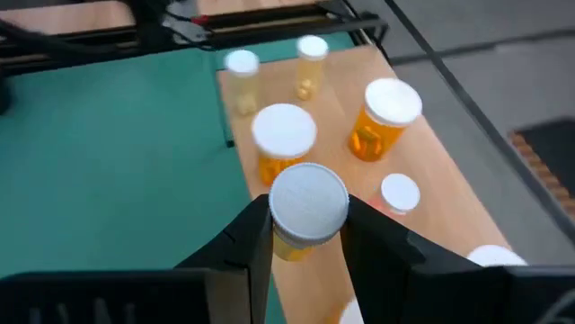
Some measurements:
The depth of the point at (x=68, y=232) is 36.6 cm.
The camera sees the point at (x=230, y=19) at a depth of 56.3 cm.
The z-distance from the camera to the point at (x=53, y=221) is 37.1 cm.
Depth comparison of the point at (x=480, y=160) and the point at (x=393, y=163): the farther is the point at (x=480, y=160).
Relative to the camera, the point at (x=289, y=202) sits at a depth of 9.3 cm.
